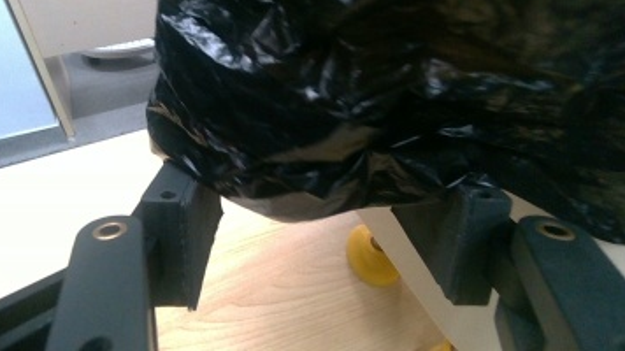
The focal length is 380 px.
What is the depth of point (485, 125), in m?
0.074
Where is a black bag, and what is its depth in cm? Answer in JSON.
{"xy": [395, 65], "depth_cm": 6.6}
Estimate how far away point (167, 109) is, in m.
0.080
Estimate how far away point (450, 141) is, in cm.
7.6
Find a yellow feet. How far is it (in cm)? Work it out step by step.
Pixel: (371, 264)
Edges: (349, 233), (385, 285)
Size in the image = √((385 − 349)² + (285 − 233)²) = 63 px
Real size ≈ 4.2 cm
Depth = focal length × real size / size in the image = 380 × 4.2 / 63 = 25.3 cm
